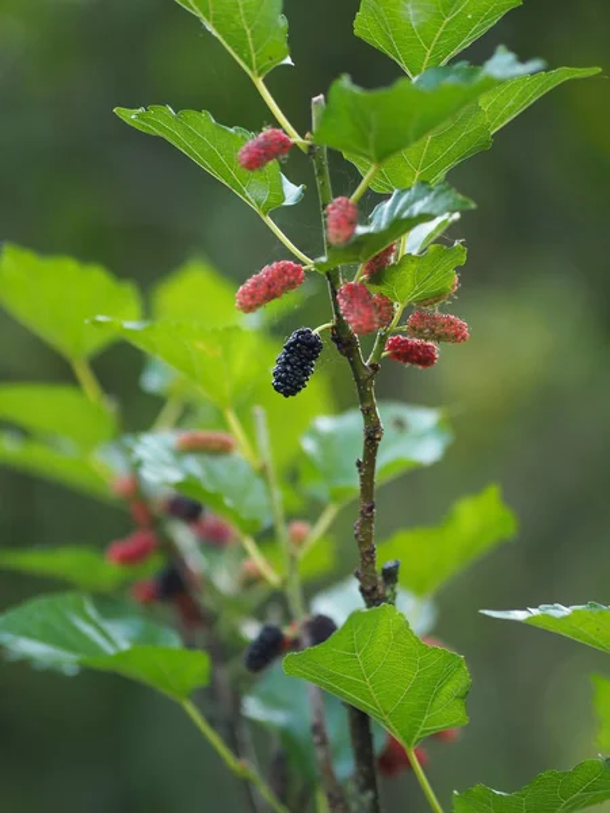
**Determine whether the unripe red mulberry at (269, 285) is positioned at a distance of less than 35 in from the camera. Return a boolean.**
true

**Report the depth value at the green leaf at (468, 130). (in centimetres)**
It's 47.6 cm away.

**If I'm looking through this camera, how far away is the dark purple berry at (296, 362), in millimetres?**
Looks like 482 mm.

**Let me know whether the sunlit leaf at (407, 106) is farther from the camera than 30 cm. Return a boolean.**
true

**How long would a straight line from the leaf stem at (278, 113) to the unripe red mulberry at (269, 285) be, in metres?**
Close to 0.054 m.

